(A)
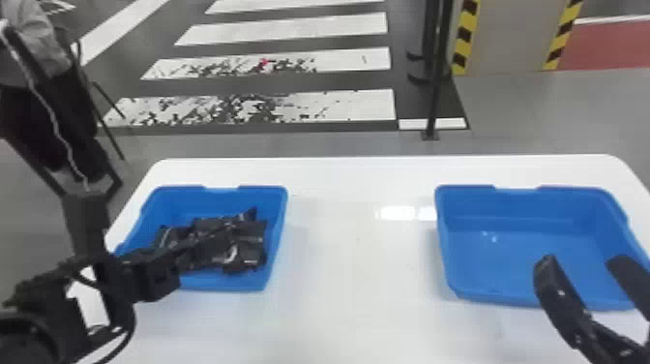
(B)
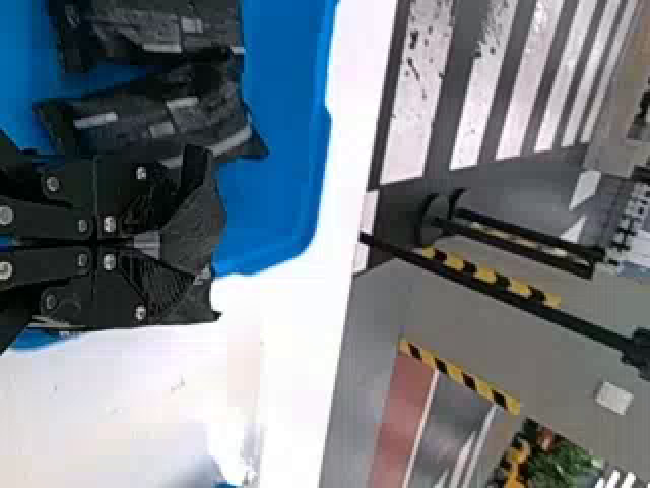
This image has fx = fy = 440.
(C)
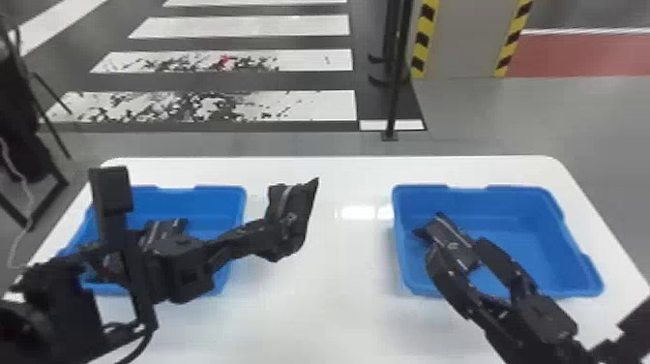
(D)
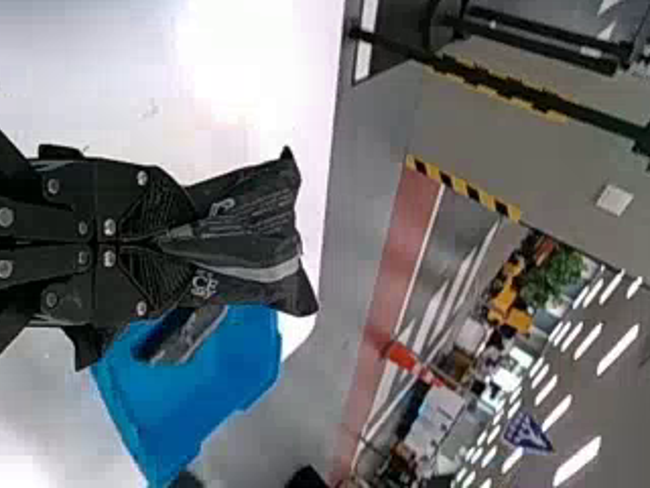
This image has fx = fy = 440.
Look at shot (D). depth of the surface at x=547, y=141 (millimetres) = 2205
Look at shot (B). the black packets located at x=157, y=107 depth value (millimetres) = 276
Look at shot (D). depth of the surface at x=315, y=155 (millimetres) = 617
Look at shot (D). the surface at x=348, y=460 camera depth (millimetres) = 6385
